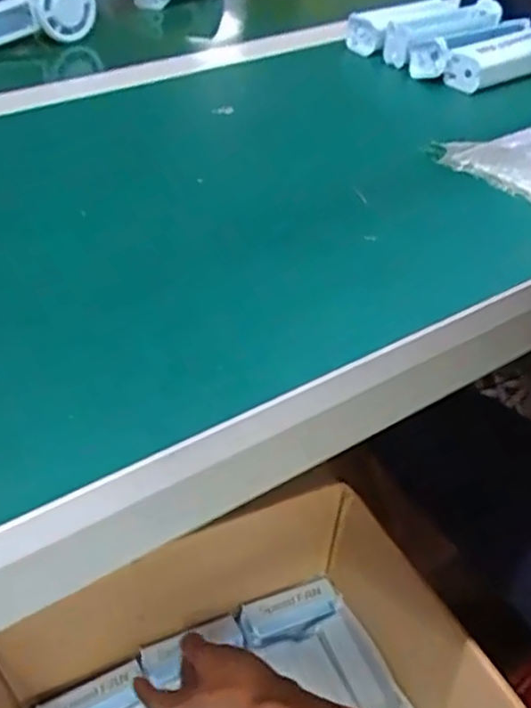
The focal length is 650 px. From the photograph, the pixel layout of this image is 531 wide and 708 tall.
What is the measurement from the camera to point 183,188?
19.87 inches

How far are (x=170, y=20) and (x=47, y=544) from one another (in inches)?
26.55

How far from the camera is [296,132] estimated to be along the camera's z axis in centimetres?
52.8

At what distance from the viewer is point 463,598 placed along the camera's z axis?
3.153 feet

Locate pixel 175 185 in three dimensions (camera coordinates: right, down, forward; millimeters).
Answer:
(-70, -130, 503)

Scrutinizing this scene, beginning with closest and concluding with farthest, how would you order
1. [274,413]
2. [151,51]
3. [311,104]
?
[274,413]
[311,104]
[151,51]

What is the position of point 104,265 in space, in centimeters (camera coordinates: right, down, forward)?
(-12.0, -6.6, 48.0)

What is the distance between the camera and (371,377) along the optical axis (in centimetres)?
29.1

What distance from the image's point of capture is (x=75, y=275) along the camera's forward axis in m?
0.465

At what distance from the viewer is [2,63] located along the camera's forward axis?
0.601 metres

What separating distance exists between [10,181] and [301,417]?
305 mm

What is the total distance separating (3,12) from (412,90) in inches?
14.52

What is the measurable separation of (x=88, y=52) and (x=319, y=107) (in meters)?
0.250

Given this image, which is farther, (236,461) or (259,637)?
(259,637)

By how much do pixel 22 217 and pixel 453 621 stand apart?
0.450m

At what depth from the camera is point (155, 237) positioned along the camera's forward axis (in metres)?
0.501

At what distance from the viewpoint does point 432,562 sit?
922mm

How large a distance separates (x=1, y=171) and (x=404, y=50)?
0.335 m

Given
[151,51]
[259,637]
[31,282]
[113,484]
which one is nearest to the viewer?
[113,484]

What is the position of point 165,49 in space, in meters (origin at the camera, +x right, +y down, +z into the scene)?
(-0.118, -0.356, 0.760)

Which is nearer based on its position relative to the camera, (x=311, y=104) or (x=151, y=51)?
(x=311, y=104)

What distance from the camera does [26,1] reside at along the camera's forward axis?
1.905 feet

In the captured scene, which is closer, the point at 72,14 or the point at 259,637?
the point at 72,14
